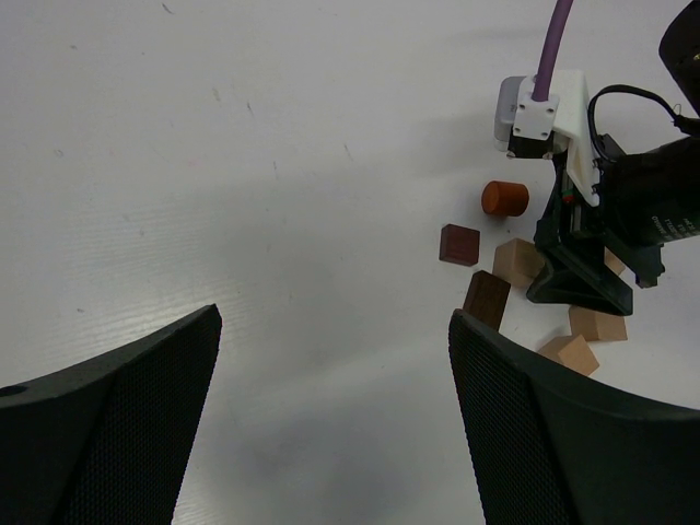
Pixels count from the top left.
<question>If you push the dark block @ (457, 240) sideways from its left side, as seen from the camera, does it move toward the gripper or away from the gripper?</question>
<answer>away from the gripper</answer>
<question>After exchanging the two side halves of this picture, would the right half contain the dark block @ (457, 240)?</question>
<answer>no</answer>
